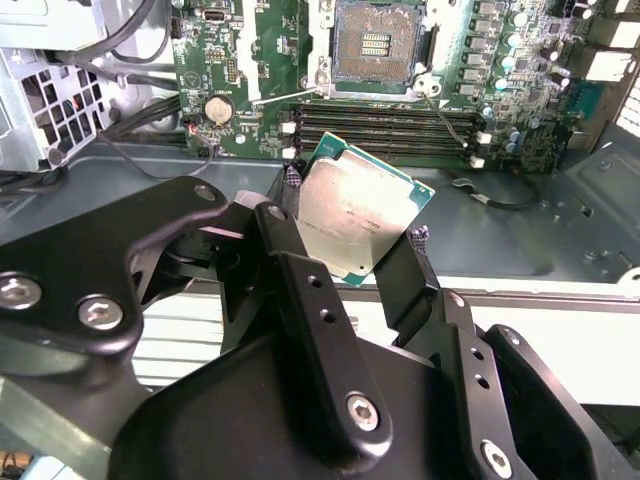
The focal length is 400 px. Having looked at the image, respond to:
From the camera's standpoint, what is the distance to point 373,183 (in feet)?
0.474

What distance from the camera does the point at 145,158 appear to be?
31.8cm

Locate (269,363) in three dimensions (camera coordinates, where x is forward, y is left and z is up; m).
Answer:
(0.073, 0.009, -0.023)

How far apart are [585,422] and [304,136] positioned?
26.0 centimetres

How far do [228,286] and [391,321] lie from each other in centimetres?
6.3

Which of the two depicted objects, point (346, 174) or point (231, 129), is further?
point (231, 129)

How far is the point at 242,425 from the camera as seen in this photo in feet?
0.197

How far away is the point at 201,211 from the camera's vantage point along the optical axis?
0.331 feet

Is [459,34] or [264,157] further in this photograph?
[264,157]

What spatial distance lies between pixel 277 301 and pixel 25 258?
0.156ft

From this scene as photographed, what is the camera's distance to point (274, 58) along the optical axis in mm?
281

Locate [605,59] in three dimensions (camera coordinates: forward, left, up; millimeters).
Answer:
(250, -183, 113)

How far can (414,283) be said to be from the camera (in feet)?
0.454

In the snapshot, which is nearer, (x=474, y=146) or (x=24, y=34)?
(x=24, y=34)

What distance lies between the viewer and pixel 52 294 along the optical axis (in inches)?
2.42

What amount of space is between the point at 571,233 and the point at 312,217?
19.8 cm

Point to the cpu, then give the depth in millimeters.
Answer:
[349, 216], 150 millimeters

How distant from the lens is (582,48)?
0.868 feet
